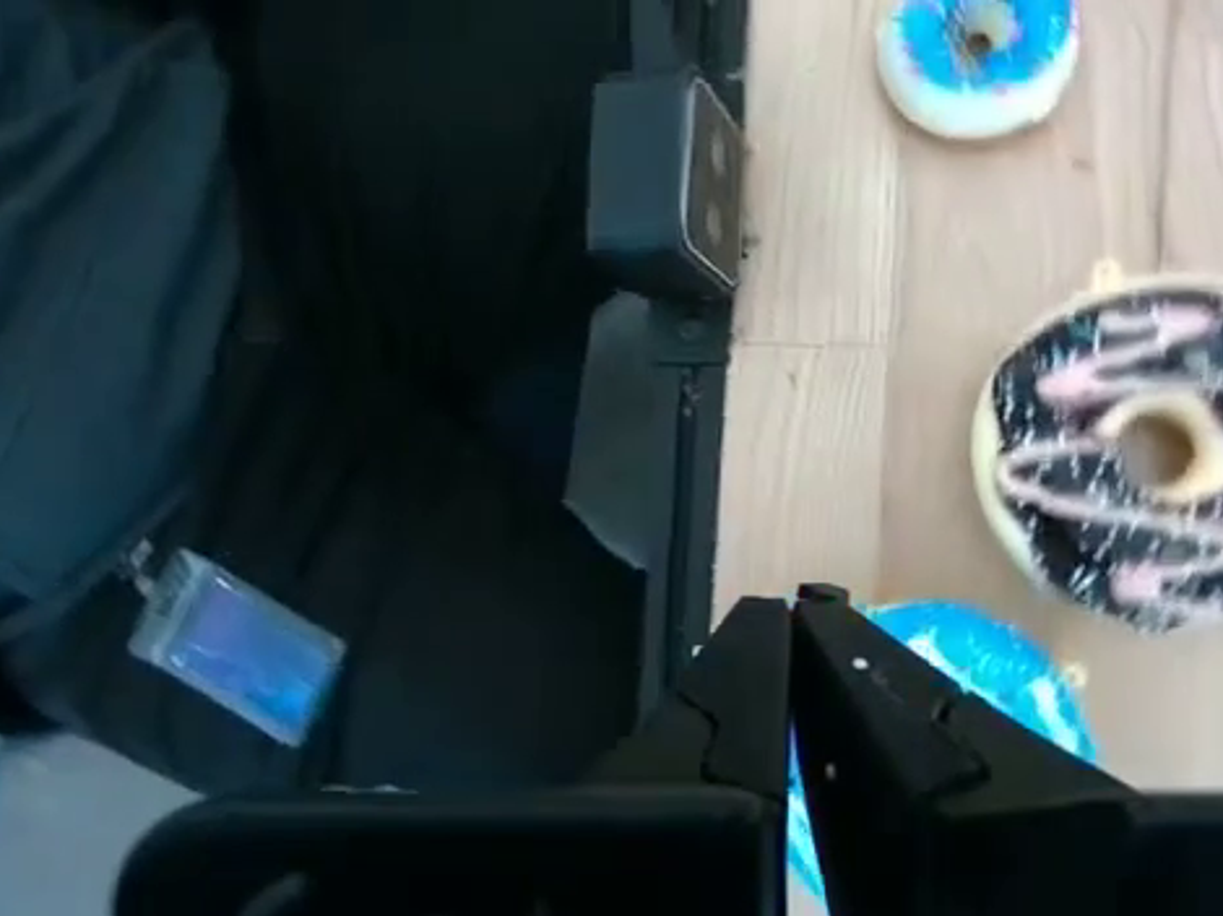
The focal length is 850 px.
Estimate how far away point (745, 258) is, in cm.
23.1
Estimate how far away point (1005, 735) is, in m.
0.064
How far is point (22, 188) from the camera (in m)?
0.353
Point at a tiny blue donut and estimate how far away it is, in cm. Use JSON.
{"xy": [974, 53], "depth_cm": 21.0}
